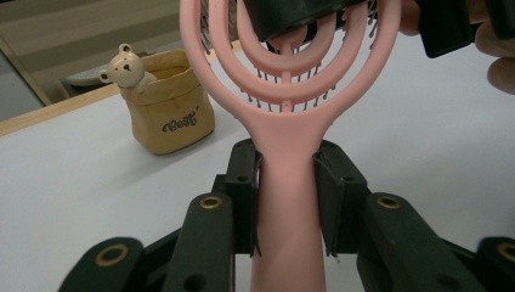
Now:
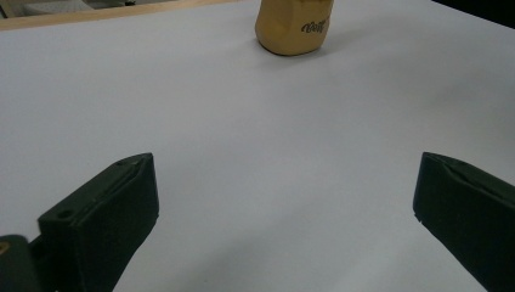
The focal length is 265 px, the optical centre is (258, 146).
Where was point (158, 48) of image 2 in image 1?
[38, 165]
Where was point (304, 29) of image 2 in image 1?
[166, 129]
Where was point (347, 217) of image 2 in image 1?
out of view
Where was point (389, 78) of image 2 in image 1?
hidden
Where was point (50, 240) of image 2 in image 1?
on the gripper
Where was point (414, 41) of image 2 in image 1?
hidden
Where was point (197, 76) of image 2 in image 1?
[50, 202]
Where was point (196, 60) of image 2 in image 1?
[65, 177]
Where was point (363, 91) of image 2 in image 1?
hidden
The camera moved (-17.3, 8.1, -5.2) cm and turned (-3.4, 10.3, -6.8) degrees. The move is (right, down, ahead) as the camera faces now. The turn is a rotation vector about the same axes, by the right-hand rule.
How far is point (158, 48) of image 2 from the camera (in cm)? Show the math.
In image 1: (38, 165)
Lens distortion: small
With the camera's turn undone = (38, 165) rotated by (3.4, -10.3, 6.8) degrees = (-58, 117)
Parallax in x = -58 - 158 = -216 px
Pixels from centre = -58 - 258 = -316 px
Depth = (focal length × move right - pixels from centre × move ahead) / parallax = (265 × (-17.3) - (-316) × (-5.2)) / (-216) = (-4584.5 - 1643.2) / (-216) = -6227.7 / (-216) = 28.8 cm
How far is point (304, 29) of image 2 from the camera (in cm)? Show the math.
In image 1: (166, 129)
Lens distortion: small
With the camera's turn undone = (166, 129) rotated by (3.4, -10.3, 6.8) degrees = (112, 96)
Parallax in x = 112 - 304 = -192 px
Pixels from centre = 112 - 258 = -146 px
Depth = (focal length × move right - pixels from centre × move ahead) / parallax = (265 × (-17.3) - (-146) × (-5.2)) / (-192) = (-4584.5 - 759.2) / (-192) = -5343.7 / (-192) = 27.8 cm
